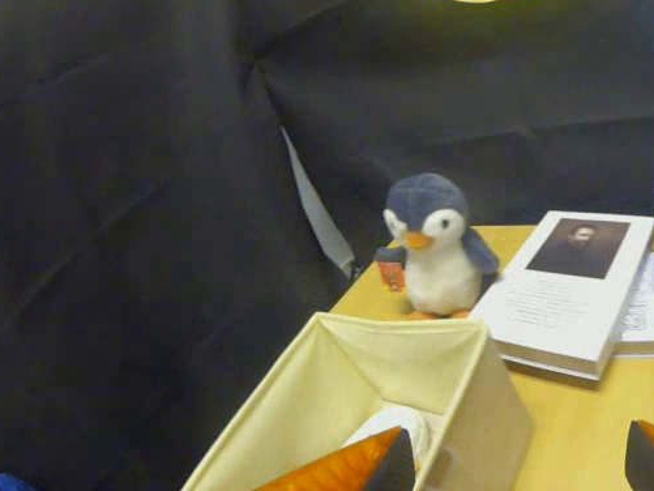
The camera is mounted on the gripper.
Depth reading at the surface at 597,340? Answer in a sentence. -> The surface at 597,340 has a depth from the camera of 13.4in.
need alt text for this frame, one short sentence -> A plush penguin stands on a wooden table beside books and an open cream bin.
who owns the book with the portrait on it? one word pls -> Unknown
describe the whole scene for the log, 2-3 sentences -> A light wooden table holds a blue and white plush penguin, an open cream-coloured bin with something white inside, and a white book with a dark portrait lying on top of another book or papers. Black fabric hangs behind and to the left of the table. Orange and black gripper fingers show at the bottom and right edges.
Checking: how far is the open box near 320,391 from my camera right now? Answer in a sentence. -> Measured from the camera, the open box near 320,391 is 16.5in away.
